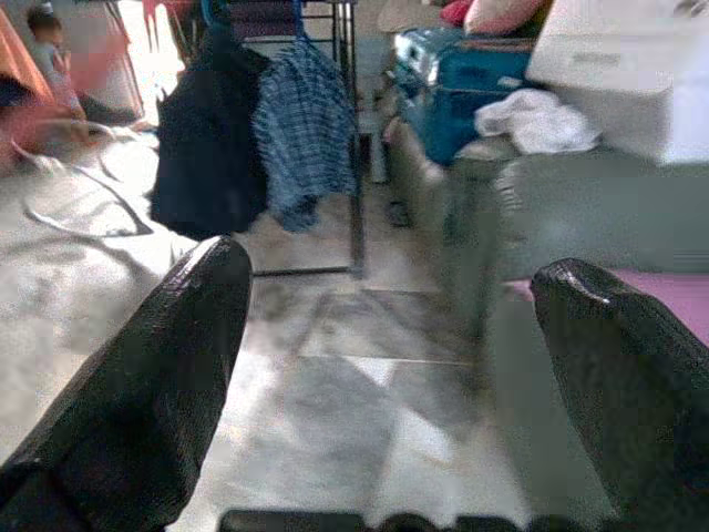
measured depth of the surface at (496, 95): 98.0 cm
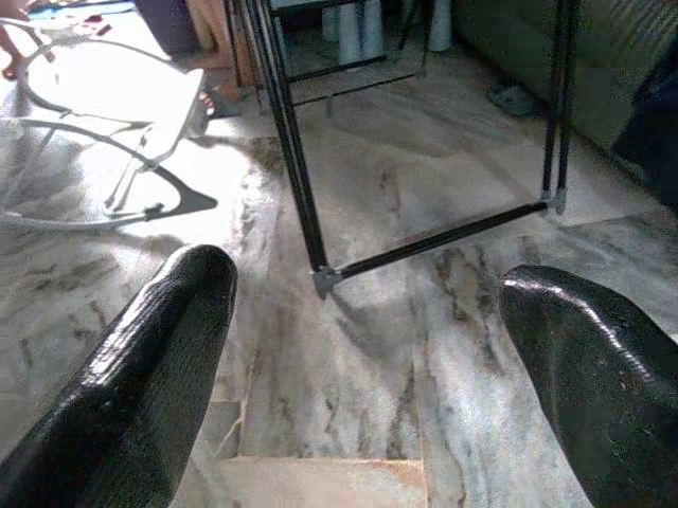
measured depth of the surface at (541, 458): 67.1 cm
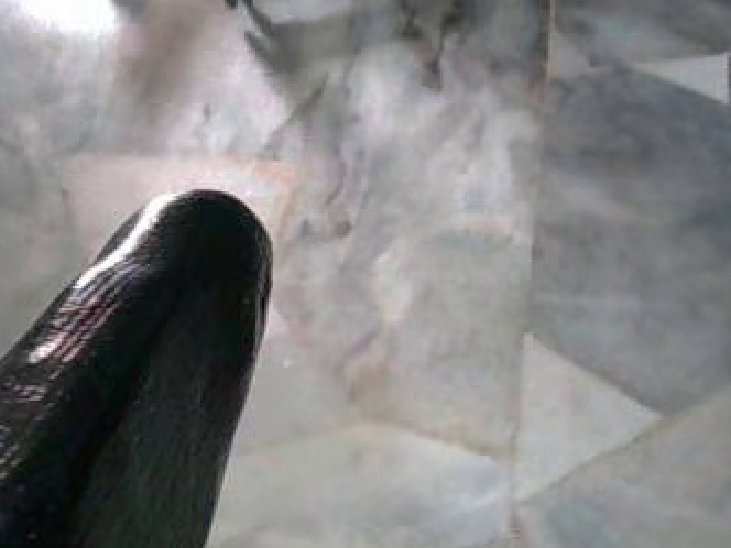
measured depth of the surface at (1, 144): 122.4 cm
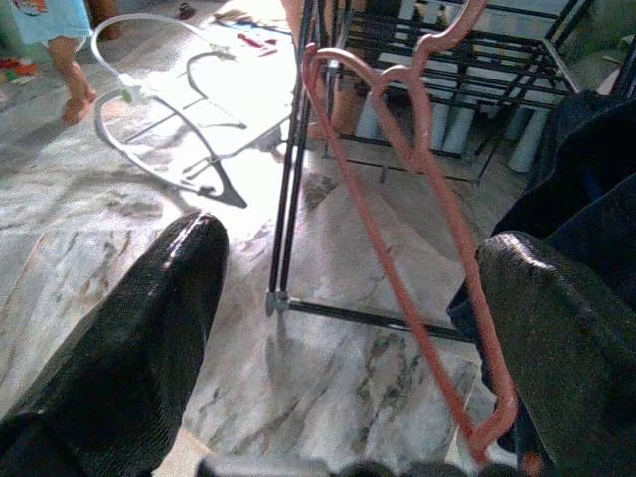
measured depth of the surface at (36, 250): 99.9 cm
